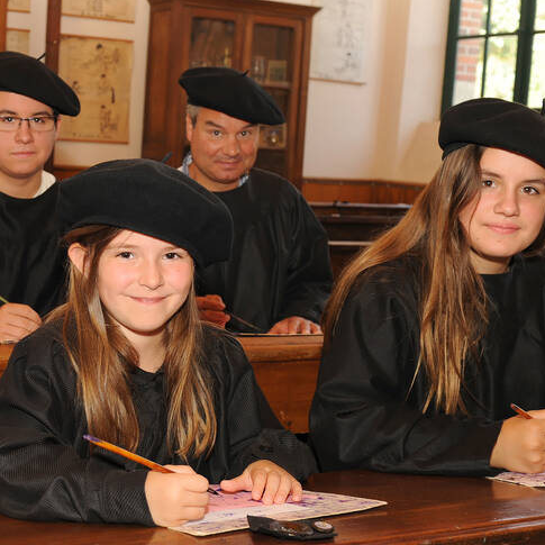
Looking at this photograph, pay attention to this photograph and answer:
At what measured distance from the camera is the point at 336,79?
9.54 meters

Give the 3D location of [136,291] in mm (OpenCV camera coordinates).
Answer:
(-261, 37, 2004)

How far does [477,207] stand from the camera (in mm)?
2364

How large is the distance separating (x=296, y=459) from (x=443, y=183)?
2.42ft

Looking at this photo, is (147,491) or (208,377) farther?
(208,377)

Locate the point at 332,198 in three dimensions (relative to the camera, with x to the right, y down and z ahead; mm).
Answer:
(554, -690, 9711)

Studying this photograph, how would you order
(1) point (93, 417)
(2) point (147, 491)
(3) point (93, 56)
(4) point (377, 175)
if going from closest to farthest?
(2) point (147, 491) < (1) point (93, 417) < (3) point (93, 56) < (4) point (377, 175)

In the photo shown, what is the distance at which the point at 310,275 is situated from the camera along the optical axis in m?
3.95

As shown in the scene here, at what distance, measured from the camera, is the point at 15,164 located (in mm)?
3421

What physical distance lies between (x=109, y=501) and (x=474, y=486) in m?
0.75

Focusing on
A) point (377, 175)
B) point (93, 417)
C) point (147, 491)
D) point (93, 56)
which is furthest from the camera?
point (377, 175)

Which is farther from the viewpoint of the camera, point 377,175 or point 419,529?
point 377,175

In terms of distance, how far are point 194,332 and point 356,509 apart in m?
0.54

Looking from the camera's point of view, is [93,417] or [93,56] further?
[93,56]

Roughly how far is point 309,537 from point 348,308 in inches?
32.9

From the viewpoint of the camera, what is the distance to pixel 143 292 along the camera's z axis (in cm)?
200

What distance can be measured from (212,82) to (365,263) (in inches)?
61.5

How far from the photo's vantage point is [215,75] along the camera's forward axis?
376cm

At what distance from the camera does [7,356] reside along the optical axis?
241 cm

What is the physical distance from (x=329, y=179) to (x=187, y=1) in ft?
7.64

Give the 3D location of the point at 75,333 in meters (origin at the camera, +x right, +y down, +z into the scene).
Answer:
(-0.38, 0.12, 2.02)

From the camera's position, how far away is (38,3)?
813cm

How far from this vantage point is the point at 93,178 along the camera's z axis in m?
1.92
